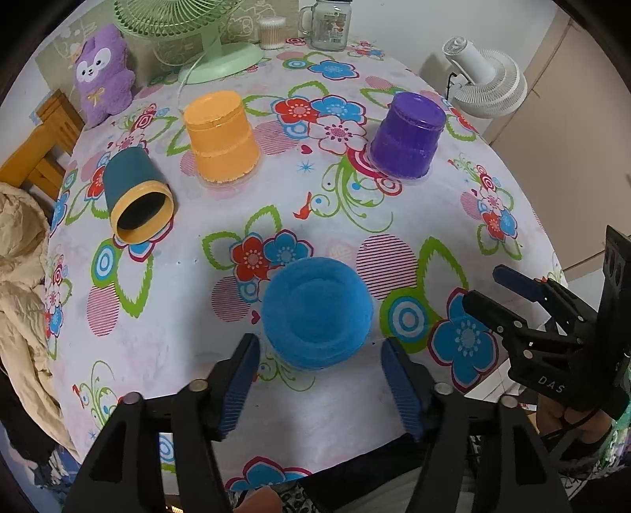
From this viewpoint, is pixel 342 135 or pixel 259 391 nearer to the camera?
pixel 259 391

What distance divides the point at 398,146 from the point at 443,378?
215 millimetres

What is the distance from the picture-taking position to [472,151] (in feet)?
0.875

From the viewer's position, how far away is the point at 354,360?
0.183 meters

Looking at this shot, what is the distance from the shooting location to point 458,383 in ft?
0.585

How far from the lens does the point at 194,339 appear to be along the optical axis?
0.180m

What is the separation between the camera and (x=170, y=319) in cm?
18.3

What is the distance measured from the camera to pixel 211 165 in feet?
0.627

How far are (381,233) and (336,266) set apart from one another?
11.6 cm

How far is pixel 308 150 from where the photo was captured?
241mm

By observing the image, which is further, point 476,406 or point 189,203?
point 189,203

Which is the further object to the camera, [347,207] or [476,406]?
[347,207]

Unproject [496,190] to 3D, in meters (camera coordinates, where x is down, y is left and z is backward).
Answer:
(-0.115, -0.243, -0.248)

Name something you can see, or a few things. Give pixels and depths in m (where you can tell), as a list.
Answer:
- purple plush toy [105,75]
- purple cup [408,133]: 0.179 m
- beige jacket [19,260]
- orange cup [221,138]: 0.168 m
- blue cup [317,311]: 0.111 m
- green desk fan [208,51]

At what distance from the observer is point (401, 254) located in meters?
0.211

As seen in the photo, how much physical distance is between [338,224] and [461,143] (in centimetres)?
24.6

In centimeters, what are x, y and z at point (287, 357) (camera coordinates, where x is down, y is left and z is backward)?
(3.8, 1.4, -10.6)

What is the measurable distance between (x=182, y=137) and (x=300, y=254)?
23.5cm
